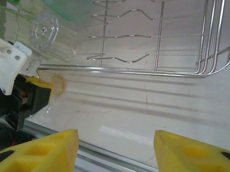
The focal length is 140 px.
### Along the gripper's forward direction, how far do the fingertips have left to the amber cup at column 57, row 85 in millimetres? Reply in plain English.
About 234 millimetres.

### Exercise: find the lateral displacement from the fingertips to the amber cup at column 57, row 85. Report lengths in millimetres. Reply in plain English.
My estimate is 142 millimetres to the left.

